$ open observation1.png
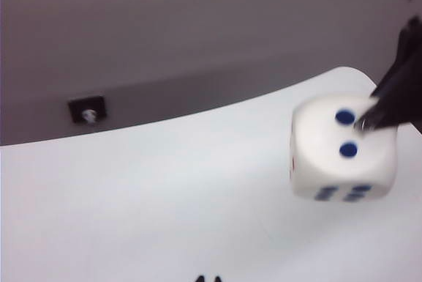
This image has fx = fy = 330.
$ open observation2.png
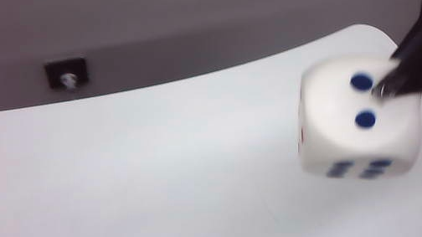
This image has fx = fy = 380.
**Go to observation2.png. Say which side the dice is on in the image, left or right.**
right

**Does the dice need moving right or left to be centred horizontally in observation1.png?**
left

